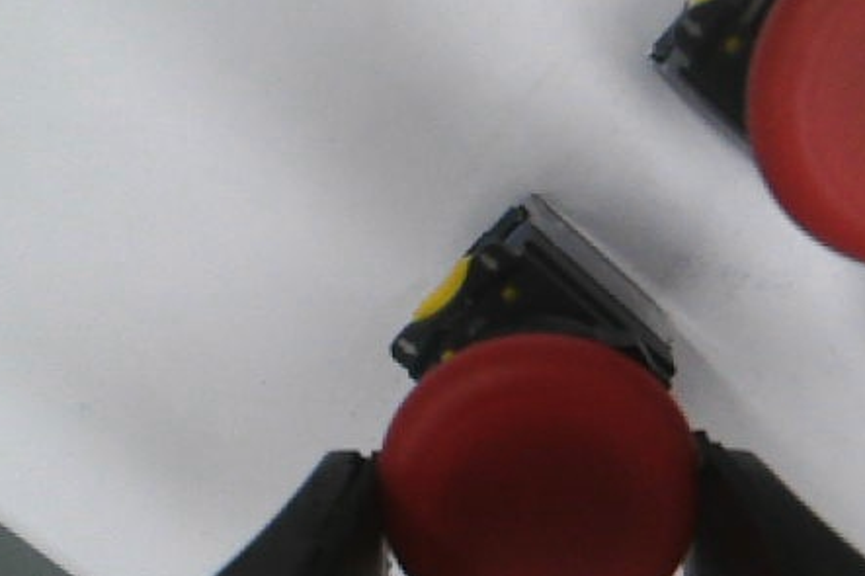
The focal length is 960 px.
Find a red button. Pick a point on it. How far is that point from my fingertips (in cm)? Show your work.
Where the fingertips would meet: at (529, 574), depth ~ 11.6 cm
Red button: at (537, 461), depth ~ 10.6 cm
Ahead = object depth - fingertip depth = 10.6 - 11.6 = -1.0 cm
Right of the fingertips ~ 0.1 cm
Down from the fingertips ~ -1.5 cm
Distance = sqrt(ahead**2 + right**2 + down**2) = sqrt((-1.0)**2 + 0.1**2 + (-1.5)**2) = 1.8 cm
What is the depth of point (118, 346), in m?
0.186
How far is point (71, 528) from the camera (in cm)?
19.8
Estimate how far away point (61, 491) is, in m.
0.195
